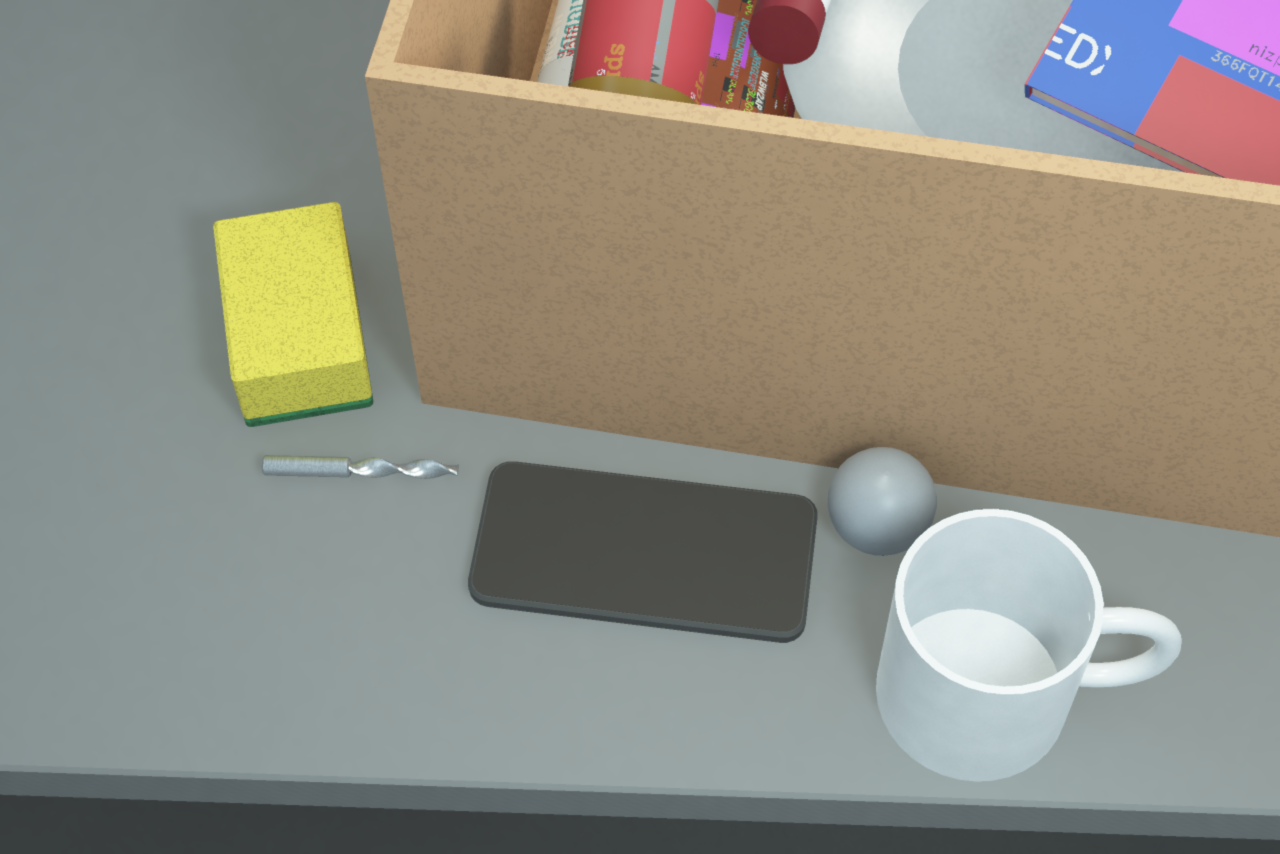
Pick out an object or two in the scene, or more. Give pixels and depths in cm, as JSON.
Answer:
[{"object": "ball", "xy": [881, 501], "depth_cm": 87.7}, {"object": "phone", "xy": [645, 551], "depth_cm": 90.5}]

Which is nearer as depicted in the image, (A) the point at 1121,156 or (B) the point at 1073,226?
(B) the point at 1073,226

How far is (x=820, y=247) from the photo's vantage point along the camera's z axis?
80.4cm

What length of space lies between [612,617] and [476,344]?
130 mm

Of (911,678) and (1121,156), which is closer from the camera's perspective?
(911,678)

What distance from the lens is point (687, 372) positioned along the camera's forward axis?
894mm

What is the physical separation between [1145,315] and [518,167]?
0.243m

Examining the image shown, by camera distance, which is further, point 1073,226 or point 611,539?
point 611,539

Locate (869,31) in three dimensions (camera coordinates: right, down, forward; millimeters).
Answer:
(105, -182, 975)

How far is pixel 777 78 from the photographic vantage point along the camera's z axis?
3.154 feet

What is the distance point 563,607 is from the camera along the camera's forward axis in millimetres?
892

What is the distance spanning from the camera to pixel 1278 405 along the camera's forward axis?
32.87 inches

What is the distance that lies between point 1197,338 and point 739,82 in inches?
9.71

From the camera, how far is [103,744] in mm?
869

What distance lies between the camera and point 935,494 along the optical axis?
894 millimetres

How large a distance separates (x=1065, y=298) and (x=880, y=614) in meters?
0.170

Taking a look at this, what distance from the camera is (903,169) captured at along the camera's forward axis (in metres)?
0.756

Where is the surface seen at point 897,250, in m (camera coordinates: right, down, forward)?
(0.097, -0.066, 0.797)
